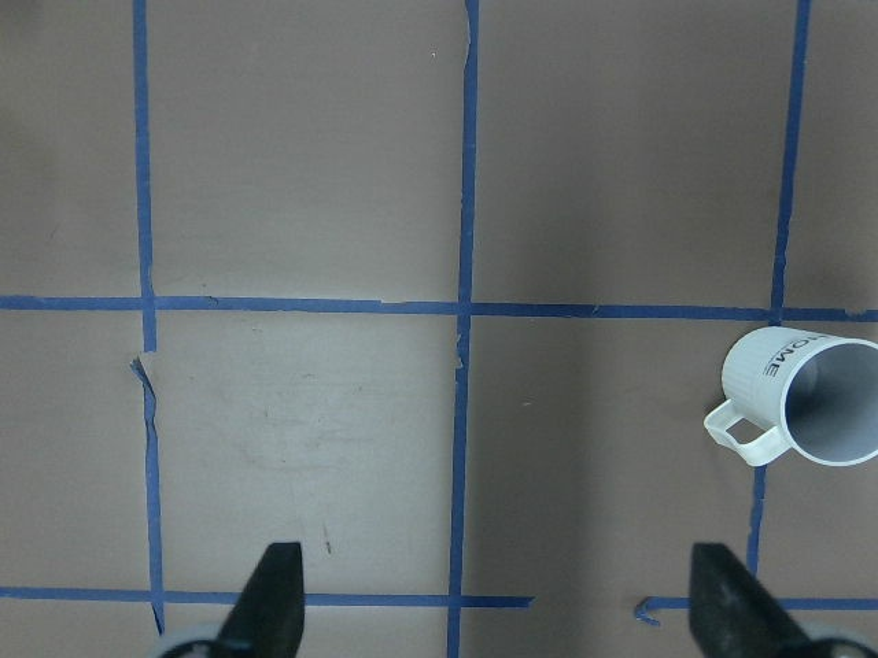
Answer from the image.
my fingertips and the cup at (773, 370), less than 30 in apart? yes
